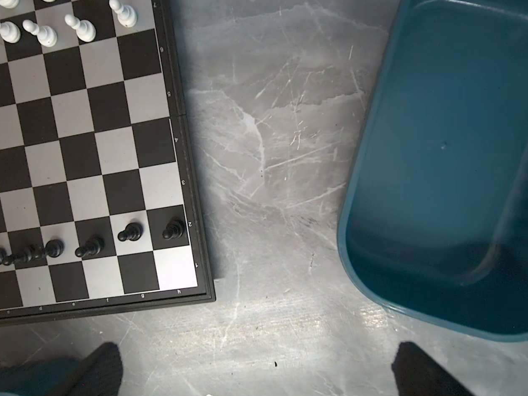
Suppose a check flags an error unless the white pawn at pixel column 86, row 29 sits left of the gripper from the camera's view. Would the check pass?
yes

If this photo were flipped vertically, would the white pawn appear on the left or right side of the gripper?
left

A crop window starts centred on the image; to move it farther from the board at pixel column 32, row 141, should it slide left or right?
right

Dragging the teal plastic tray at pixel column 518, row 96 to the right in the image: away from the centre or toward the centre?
away from the centre

